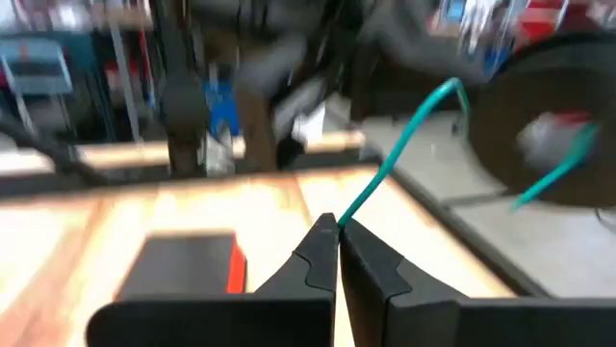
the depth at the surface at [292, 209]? Around 48.7 centimeters
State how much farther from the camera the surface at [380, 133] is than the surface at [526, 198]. Around 298.4 centimeters
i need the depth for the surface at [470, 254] Around 40.4 centimeters
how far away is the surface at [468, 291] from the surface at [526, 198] Around 26.4 centimeters
